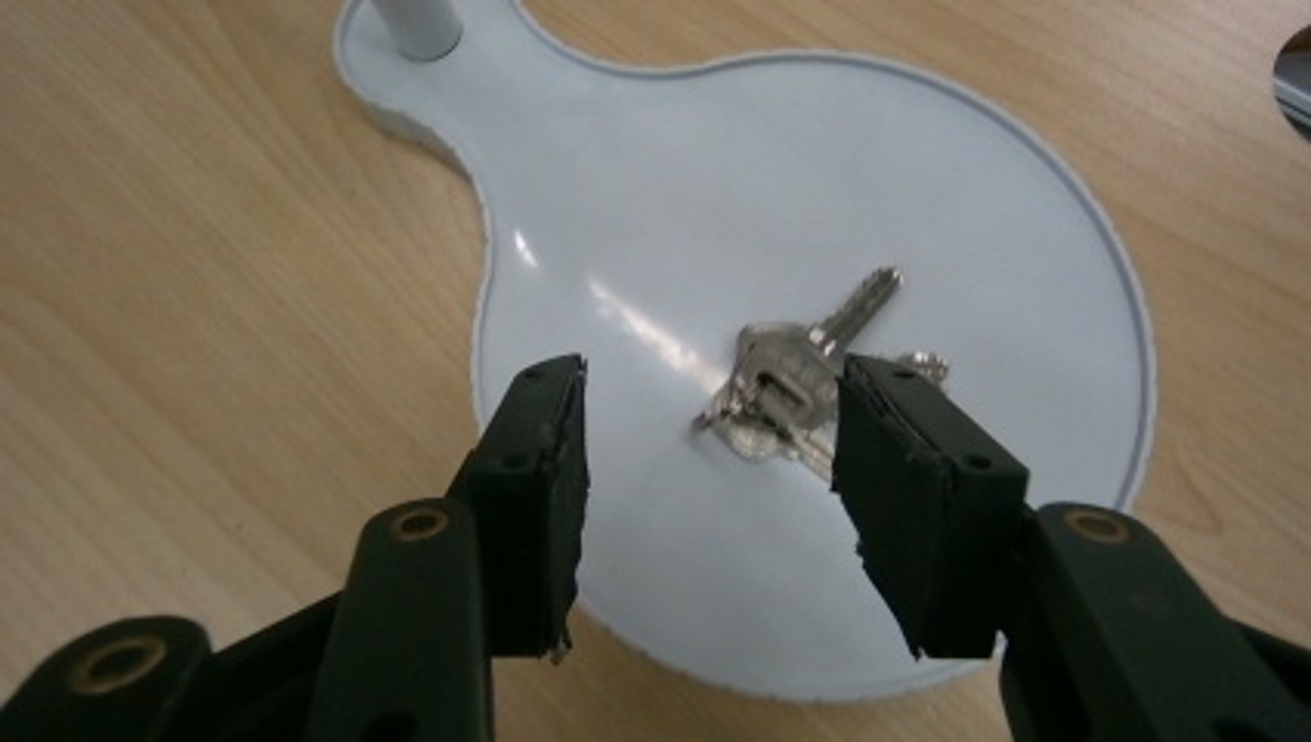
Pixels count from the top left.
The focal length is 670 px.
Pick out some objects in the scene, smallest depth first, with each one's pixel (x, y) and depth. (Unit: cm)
- silver metal key: [780, 394]; 16.8 cm
- white plastic tray: [638, 217]; 18.6 cm

